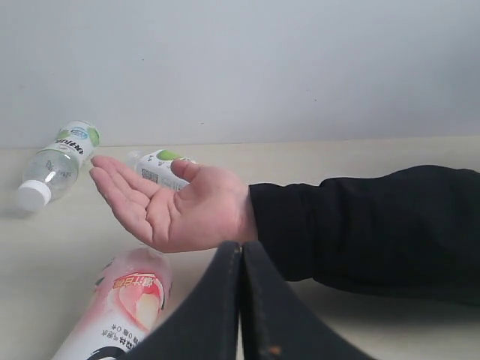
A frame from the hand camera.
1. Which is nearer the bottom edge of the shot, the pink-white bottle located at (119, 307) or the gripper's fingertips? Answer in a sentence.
The pink-white bottle located at (119, 307) is nearer the bottom of the shot than the gripper's fingertips.
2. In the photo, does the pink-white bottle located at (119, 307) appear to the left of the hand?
yes
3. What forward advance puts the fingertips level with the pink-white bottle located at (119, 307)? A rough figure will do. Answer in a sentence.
The approach depth from the fingertips to the pink-white bottle located at (119, 307) is about 14 centimeters.
